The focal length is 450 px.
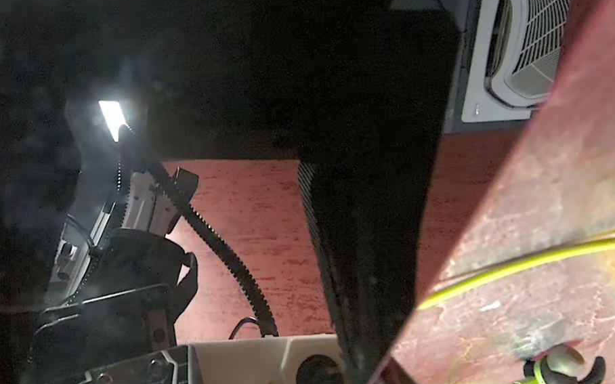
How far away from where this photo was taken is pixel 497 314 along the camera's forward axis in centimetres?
18.4

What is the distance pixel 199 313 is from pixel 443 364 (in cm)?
16.5

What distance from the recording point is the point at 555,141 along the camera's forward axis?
100mm

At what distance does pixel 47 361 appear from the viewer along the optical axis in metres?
0.08

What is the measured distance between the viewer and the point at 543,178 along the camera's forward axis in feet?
0.37

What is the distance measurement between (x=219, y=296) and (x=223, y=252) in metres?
0.01

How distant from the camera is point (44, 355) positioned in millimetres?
81

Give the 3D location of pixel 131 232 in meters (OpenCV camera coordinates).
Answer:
(-0.025, 0.006, 0.063)

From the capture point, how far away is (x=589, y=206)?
0.13m

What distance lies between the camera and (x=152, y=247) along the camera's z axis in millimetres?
67

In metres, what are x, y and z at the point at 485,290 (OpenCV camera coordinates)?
(0.049, 0.026, 0.161)

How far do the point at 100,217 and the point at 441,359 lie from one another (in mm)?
184

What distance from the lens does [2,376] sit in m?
0.08

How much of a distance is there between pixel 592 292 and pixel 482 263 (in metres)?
0.07

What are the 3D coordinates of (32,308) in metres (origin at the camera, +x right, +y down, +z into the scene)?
(-0.046, 0.019, 0.071)

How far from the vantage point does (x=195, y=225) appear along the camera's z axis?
0.07 metres
